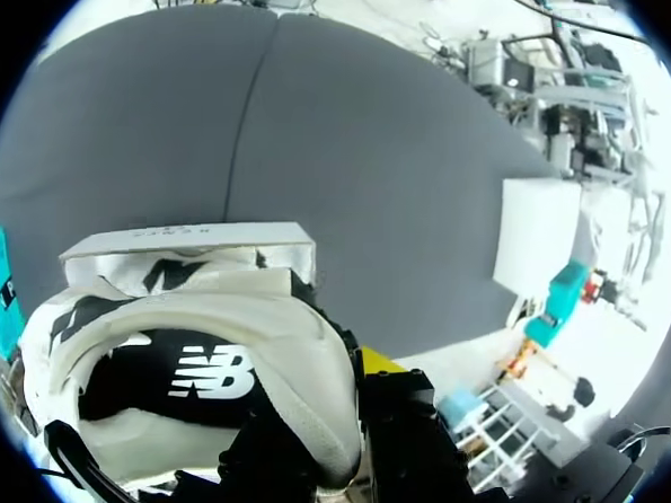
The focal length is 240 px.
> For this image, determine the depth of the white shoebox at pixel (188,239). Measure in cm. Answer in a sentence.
From the lens, the white shoebox at pixel (188,239) is about 25.0 centimeters away.
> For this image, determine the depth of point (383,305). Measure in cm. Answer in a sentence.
From the lens, point (383,305) is about 47.8 centimeters away.
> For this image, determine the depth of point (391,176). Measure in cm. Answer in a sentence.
From the lens, point (391,176) is about 38.7 centimeters away.
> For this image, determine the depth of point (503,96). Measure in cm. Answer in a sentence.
From the lens, point (503,96) is about 96.2 centimeters away.
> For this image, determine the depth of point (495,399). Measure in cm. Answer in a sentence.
From the lens, point (495,399) is about 287.4 centimeters away.
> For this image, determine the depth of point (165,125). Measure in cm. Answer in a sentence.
From the lens, point (165,125) is about 24.2 centimeters away.
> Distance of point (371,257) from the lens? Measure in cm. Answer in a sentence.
As far as I can tell, point (371,257) is 42.8 centimeters from the camera.
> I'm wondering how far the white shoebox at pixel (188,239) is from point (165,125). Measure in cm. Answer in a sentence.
The actual distance between point (165,125) and the white shoebox at pixel (188,239) is close to 18.0 centimeters.
